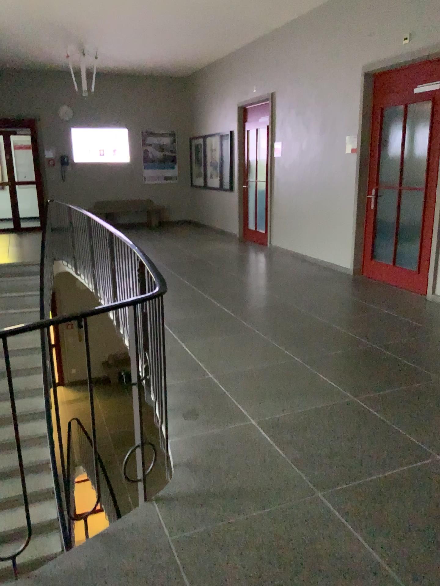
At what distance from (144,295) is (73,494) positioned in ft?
2.68

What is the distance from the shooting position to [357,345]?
3.83 metres

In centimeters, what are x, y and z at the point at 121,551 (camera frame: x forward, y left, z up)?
(184, 37, -100)

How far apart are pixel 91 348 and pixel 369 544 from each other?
1.28 m

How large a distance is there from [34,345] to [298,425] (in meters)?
1.60

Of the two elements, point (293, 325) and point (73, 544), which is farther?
point (293, 325)

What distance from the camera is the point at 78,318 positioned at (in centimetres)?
172

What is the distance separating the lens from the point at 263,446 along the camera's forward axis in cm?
252

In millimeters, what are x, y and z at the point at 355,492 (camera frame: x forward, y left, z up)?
(2150, -600, -907)

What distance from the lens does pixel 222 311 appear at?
4.75 meters

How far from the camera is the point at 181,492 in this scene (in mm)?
2172

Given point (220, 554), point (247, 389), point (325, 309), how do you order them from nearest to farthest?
point (220, 554), point (247, 389), point (325, 309)

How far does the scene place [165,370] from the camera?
3.31m

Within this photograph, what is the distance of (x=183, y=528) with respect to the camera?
196cm

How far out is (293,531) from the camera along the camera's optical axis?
193cm

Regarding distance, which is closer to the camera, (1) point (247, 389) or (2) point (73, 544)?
(2) point (73, 544)

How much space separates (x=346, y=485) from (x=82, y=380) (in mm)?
1271

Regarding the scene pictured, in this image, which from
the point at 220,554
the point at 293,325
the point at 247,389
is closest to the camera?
the point at 220,554

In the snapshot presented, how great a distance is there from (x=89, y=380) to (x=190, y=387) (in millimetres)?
1454

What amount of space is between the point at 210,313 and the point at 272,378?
4.93ft

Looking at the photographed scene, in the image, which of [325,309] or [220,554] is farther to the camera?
[325,309]

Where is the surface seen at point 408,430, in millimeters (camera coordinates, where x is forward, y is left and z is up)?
(2627, -1016, -775)

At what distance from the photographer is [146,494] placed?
2129mm
